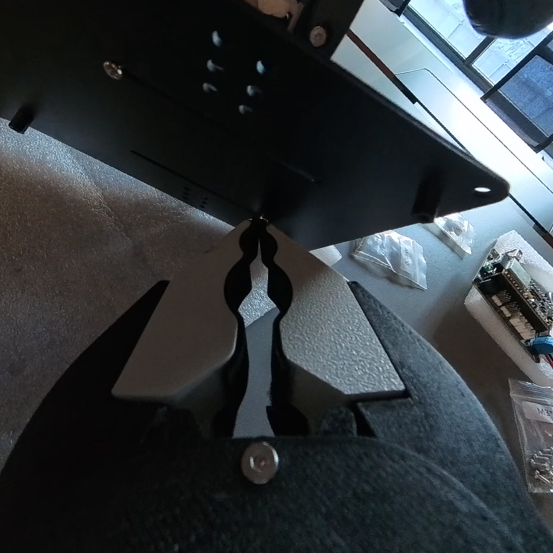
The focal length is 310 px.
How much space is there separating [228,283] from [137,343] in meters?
0.031

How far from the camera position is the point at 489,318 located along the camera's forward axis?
231mm

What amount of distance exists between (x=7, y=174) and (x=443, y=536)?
0.649ft

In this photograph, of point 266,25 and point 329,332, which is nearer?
point 266,25

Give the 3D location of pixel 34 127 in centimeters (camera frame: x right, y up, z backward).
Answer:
(-12.1, 7.5, -14.2)

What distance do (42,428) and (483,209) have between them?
371 mm

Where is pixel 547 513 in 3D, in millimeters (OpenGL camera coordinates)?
(153, -133, -195)

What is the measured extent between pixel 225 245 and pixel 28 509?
0.263ft

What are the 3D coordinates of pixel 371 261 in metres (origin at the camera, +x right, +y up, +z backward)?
(0.067, 0.012, -0.220)

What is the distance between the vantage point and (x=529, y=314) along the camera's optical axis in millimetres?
226

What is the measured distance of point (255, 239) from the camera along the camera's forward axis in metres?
0.127

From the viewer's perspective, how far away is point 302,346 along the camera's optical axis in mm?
77

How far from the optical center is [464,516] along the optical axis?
49mm

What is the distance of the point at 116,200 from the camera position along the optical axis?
0.515ft

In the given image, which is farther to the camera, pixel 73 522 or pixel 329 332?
pixel 329 332

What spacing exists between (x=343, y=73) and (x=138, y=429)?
0.078m

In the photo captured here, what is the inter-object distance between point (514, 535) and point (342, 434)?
0.027m

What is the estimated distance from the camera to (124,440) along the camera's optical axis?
5.9 cm

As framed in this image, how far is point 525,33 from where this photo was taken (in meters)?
0.126

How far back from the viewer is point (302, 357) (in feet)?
0.245
